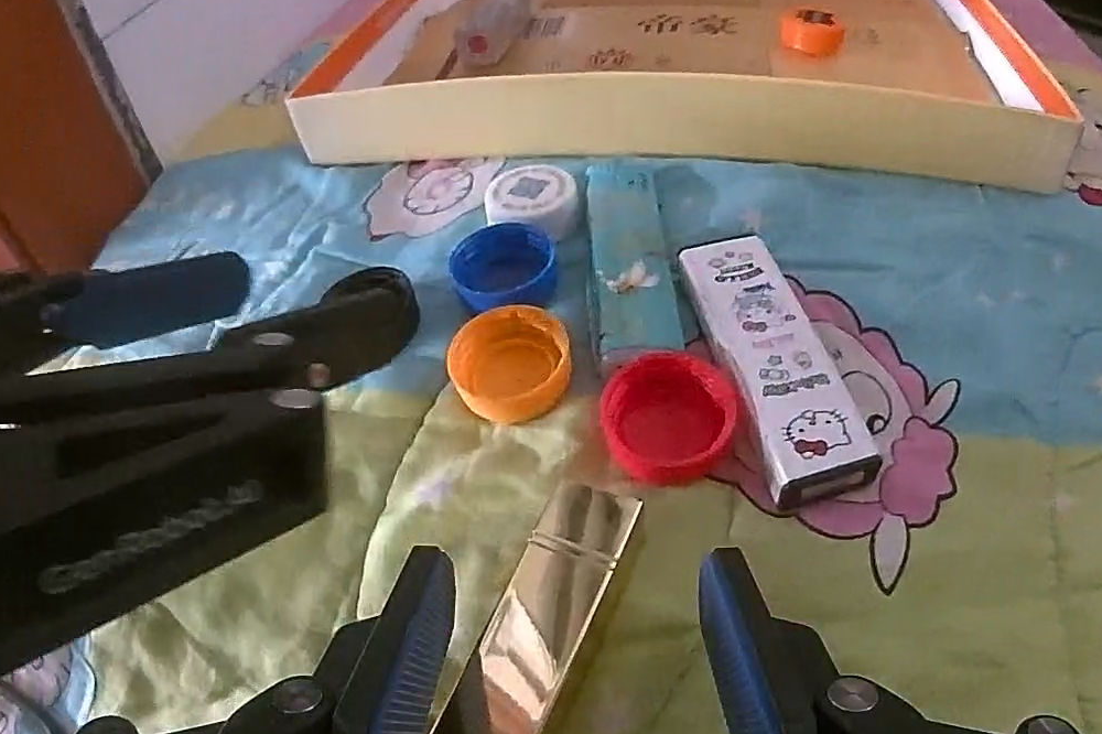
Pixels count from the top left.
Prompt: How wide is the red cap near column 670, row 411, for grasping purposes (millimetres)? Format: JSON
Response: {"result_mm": 31}

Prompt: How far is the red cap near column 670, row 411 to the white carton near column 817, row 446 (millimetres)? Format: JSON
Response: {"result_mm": 36}

